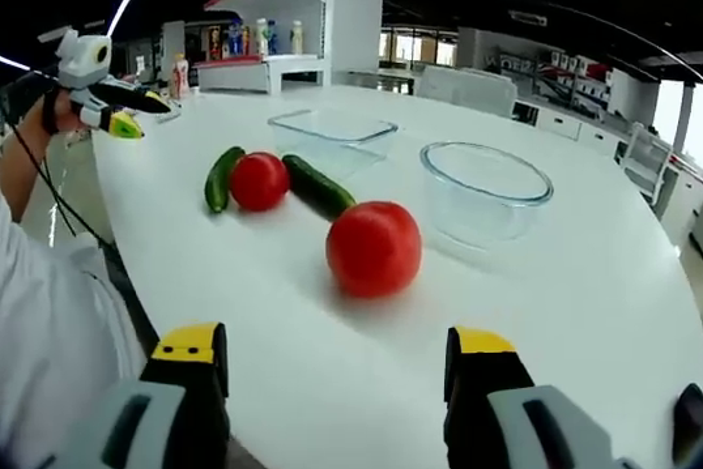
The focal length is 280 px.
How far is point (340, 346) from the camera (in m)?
0.168
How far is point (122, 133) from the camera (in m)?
0.265
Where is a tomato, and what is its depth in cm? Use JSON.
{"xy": [374, 248], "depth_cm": 17.9}
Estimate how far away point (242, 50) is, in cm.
117.8
